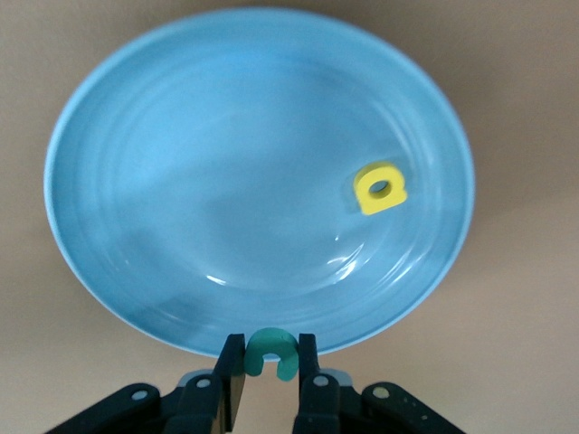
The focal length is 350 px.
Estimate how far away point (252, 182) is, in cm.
16.9
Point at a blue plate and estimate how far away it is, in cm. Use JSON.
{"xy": [182, 180], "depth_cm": 16.8}
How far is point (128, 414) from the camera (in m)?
0.10
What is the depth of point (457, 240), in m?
0.17
